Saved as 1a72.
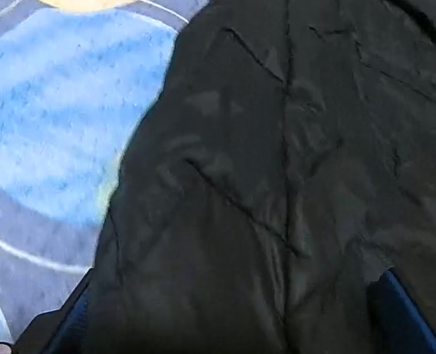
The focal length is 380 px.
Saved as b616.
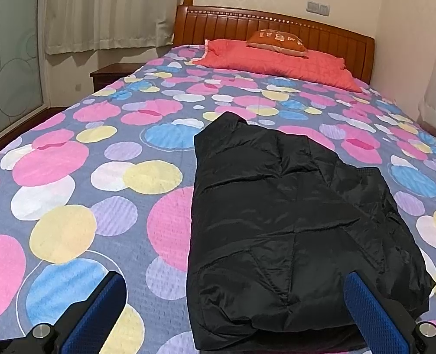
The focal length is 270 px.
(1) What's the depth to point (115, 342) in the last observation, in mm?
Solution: 205 mm
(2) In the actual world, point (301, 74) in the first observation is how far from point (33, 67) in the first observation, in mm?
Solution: 111 mm
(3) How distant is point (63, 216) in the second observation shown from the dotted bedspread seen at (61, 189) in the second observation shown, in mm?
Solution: 72 mm
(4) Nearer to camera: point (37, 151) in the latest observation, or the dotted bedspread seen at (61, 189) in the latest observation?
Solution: The dotted bedspread seen at (61, 189) in the latest observation
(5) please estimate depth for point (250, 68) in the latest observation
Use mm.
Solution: 1372 mm
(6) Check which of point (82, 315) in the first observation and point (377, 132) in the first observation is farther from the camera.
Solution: Point (377, 132) in the first observation
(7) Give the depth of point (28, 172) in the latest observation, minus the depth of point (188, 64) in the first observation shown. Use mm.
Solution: 278 mm
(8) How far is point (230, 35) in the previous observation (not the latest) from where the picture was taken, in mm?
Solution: 151 mm
